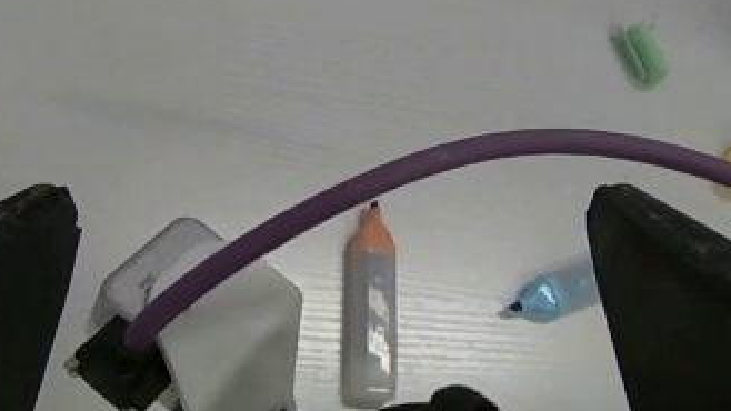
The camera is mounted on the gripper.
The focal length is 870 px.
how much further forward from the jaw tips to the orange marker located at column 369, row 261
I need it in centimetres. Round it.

13 centimetres

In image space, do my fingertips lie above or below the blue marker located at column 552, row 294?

above

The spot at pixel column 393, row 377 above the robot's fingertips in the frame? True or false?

false

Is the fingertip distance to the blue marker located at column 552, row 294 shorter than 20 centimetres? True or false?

false

